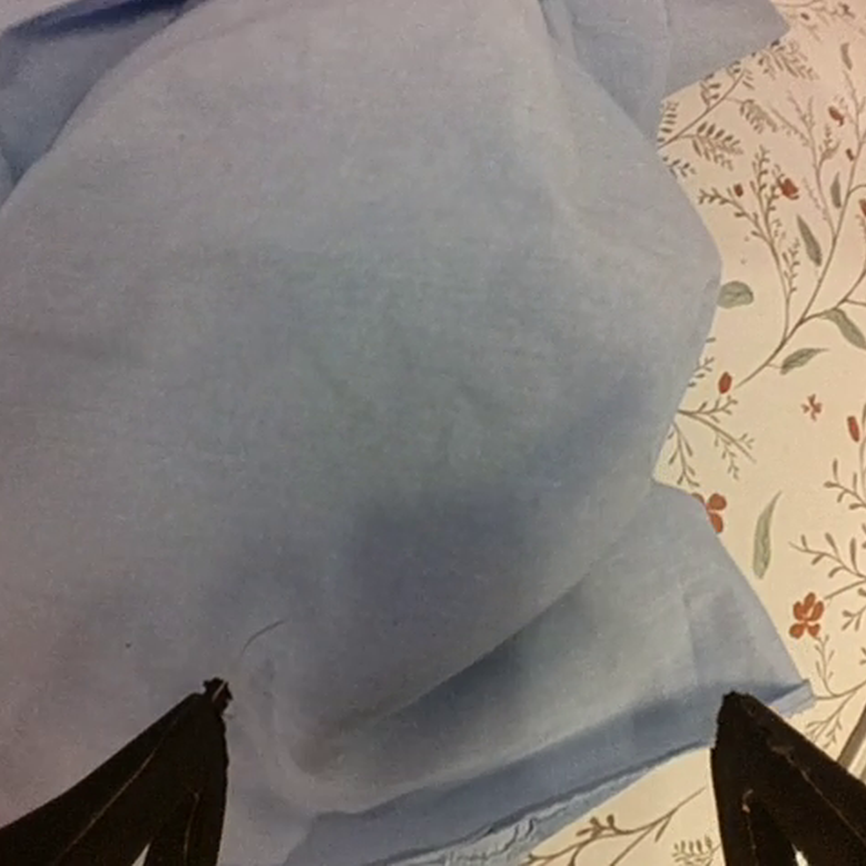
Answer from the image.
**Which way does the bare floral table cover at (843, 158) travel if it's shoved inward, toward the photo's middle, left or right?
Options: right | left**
left

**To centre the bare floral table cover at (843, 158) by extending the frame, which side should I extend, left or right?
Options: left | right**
right

